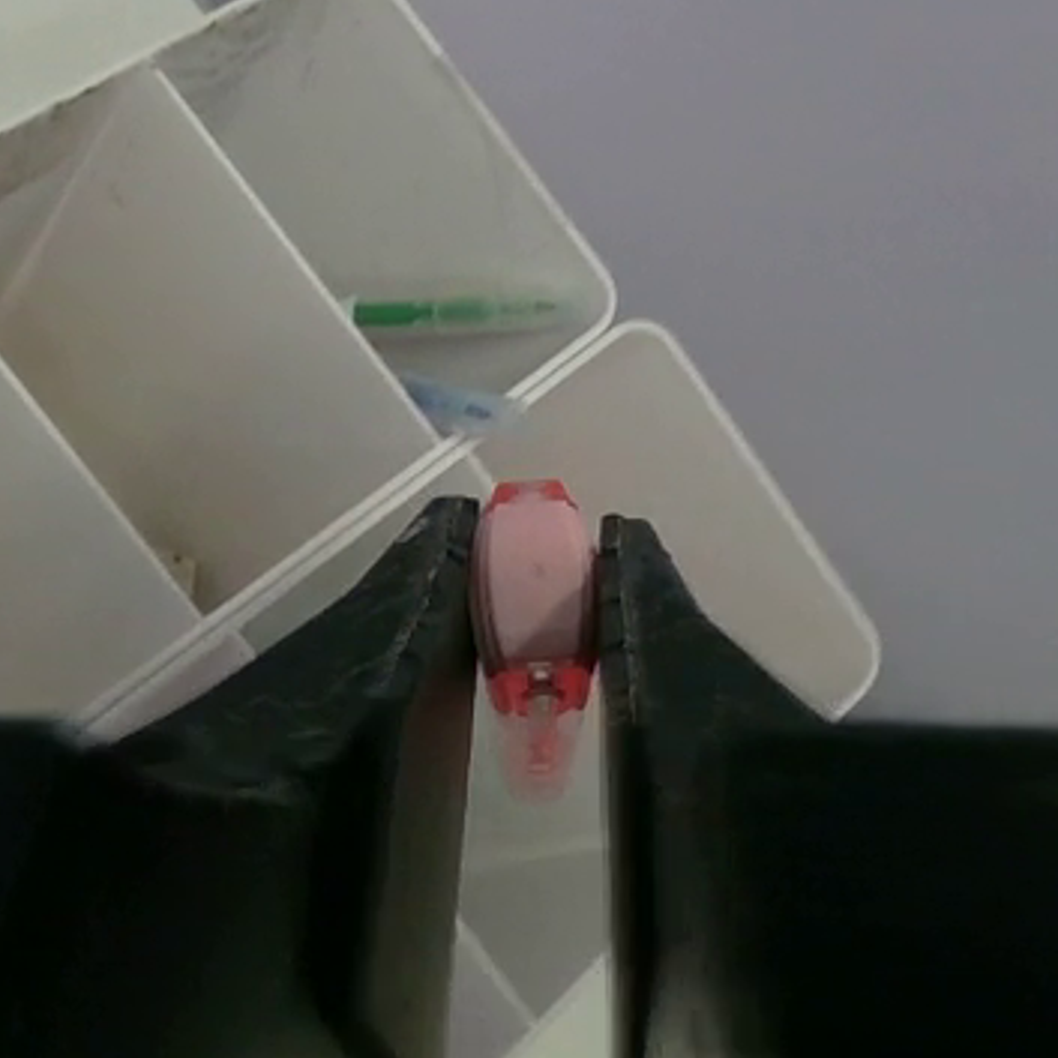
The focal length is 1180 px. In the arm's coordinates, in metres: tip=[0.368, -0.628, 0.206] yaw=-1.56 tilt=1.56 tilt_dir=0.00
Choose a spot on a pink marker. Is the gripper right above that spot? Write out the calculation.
Pink marker: pixel (531, 546)
Going straight down, the gripper lands at: (39, 858)
Offset right in the picture ≈ -0.011 m (as if seen from straight overhead; perspective puts the point's pixel right of the landing spot)
Offset up in the picture ≈ -0.011 m (as if seen from straight overhead; perspective puts the point's pixel above the landing spot)
Picture right, in the arm's axes = (cos(yaw), sin(yaw)) = (cos(-1.56), sin(-1.56)) = (0.011, -1.000)
Picture up, in the arm's axes = (-sin(yaw), cos(yaw)) = (1.000, 0.011)
Move = offset right × picture right + offset up × picture up = -0.011 × (0.011, -1.000) + (-0.011) × (1.000, 0.011) = (-0.011, 0.011) m
Target = tip + move = (0.368, -0.628) + (-0.011, 0.011) = (0.357, -0.617) m
Length of the move = √((-0.011)² + 0.011²) = 0.016 m
Lined up (within 0.02 m)? 0.016 < 0.02, so yes
